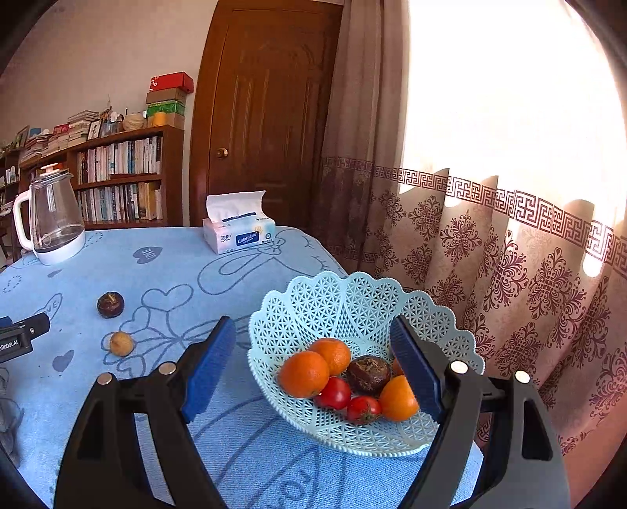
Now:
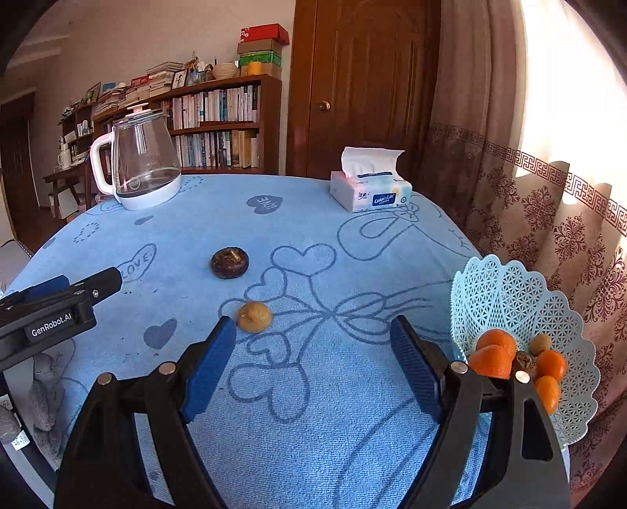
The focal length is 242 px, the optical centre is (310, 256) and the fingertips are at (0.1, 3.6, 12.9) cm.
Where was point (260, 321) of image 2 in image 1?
[126, 348]
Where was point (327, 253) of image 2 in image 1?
[185, 291]
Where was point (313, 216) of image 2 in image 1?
[183, 261]
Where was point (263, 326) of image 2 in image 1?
[128, 351]
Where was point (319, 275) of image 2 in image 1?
[175, 309]
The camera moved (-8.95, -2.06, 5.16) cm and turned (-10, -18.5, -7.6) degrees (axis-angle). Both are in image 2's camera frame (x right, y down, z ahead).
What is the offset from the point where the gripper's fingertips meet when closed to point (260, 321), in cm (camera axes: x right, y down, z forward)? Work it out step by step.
Same point in image 1: (126, 348)
Lens distortion: too large to triangulate
Depth by eye ≈ 18.6 cm
Right of the camera ≈ -4.0 cm
Down from the camera ≈ 5.2 cm
From the fingertips = (right, down, depth) - fingertips = (-4.0, 5.2, 18.6) - (0.1, 3.6, 12.9) = (-4.1, 1.6, 5.7) cm
Would the fingertips close on that exact spot? no
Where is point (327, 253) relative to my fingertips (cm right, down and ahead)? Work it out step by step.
Same point in image 1: (185, 291)
Lens distortion: too large to triangulate
Depth by eye ≈ 29.1 cm
Right of the camera = (x - centre x) * depth / focal length = (327 - 310) * 29.1 / 242 = 2.0 cm
Down from the camera = (y - centre y) * depth / focal length = (253 - 256) * 29.1 / 242 = -0.4 cm
From the fingertips = (right, down, depth) - fingertips = (2.0, -0.4, 29.1) - (0.1, 3.6, 12.9) = (1.9, -4.0, 16.2) cm
Would the fingertips close on that exact spot? no
